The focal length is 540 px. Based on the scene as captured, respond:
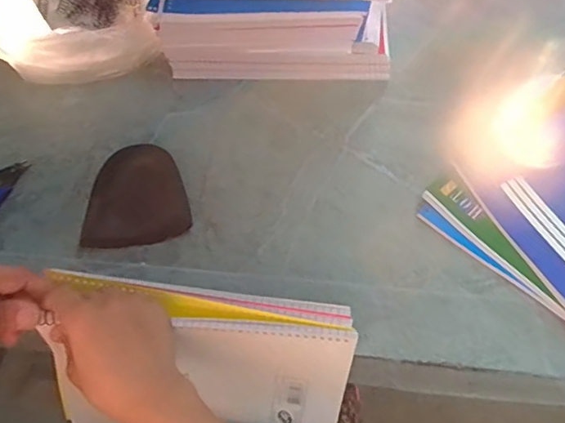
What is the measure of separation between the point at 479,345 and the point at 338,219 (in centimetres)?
16.9

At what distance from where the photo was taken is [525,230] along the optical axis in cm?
49.7

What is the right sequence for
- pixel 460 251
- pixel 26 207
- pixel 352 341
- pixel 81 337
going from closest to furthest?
1. pixel 81 337
2. pixel 352 341
3. pixel 460 251
4. pixel 26 207

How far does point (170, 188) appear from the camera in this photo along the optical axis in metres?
0.520

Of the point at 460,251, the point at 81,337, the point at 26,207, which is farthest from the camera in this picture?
the point at 26,207

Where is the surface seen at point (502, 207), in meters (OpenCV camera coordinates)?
(0.210, -0.004, 0.508)

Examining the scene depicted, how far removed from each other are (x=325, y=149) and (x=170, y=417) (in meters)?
0.317

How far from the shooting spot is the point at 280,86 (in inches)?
24.30

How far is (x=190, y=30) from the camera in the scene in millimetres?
552

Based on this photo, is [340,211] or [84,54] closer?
[340,211]

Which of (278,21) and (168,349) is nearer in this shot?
(168,349)

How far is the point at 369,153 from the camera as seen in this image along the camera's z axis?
0.564 metres

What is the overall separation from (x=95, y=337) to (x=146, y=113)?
316 millimetres

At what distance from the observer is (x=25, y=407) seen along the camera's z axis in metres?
1.142

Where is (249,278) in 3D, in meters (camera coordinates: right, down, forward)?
(-0.030, 0.061, 0.502)

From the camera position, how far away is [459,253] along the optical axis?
1.649 feet

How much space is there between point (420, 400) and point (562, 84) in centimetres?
90.5

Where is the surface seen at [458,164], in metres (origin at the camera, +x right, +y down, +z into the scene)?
(0.177, -0.048, 0.534)

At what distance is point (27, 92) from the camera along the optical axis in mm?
643

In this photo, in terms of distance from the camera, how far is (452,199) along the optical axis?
51.7 centimetres

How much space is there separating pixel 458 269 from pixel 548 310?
3.29 inches

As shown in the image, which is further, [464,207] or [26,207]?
[26,207]

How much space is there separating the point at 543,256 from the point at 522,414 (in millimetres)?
922
